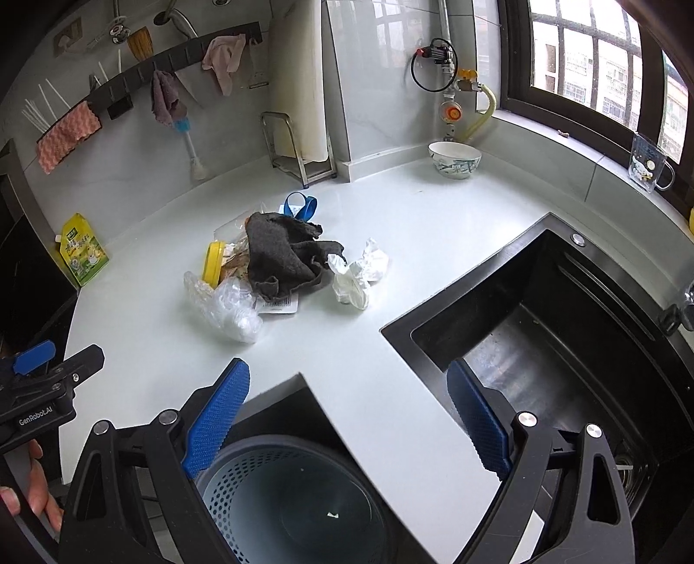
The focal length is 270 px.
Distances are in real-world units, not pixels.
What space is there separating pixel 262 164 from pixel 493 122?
0.603 meters

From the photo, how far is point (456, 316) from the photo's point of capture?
0.329 m

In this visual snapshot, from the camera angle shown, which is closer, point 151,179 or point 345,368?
point 345,368

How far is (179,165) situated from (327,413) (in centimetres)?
66.4

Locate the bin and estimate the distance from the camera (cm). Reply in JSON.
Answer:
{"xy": [295, 498], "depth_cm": 41.1}

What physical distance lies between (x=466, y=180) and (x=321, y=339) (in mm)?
464

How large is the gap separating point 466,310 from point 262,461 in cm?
36.2

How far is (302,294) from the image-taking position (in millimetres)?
336

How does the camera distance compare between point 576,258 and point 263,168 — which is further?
point 263,168

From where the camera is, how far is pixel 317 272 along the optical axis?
0.326 metres

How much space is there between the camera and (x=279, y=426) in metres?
0.322

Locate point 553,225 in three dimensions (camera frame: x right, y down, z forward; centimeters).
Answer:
(38.7, -13.4, 38.2)

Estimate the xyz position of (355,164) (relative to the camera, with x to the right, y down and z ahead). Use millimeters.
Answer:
(14, -272, 505)

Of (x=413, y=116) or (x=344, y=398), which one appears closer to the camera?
(x=344, y=398)

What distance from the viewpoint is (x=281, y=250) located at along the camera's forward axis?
300mm

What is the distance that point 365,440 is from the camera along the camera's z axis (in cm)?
21.3

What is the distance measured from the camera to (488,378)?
0.420m

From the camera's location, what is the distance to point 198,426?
0.225 feet
